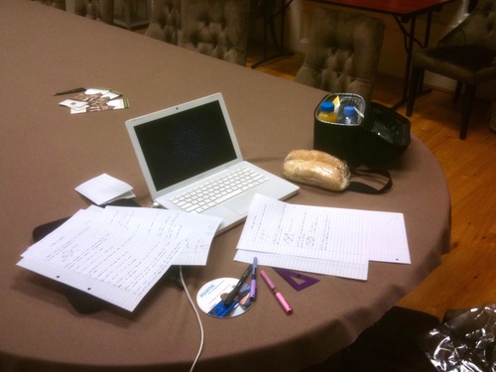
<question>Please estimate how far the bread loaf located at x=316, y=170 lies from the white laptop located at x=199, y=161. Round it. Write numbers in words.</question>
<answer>One foot</answer>
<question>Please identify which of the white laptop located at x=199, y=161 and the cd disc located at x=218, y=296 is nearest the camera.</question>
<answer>The cd disc</answer>
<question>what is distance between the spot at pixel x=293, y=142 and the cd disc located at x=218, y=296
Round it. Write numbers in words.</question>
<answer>Two feet</answer>
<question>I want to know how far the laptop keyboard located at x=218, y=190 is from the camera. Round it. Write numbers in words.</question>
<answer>Six feet</answer>
